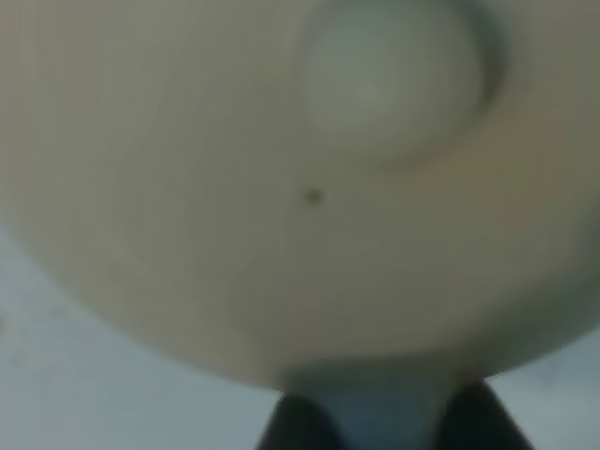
The camera is separated from the point at (579, 405) by 20.3 cm.
The distance separating the point at (129, 407) and the point at (478, 427) is roughly 10.2 cm.
By my estimate, the point at (60, 360) is 18.8 cm from the camera.
Looking through the camera, the point at (243, 445) is about 20.0 cm away.
The segment joining the point at (595, 375) and the point at (60, 360) has a length of 9.4 cm.
The camera is separated from the point at (129, 407) by 19.4 cm.
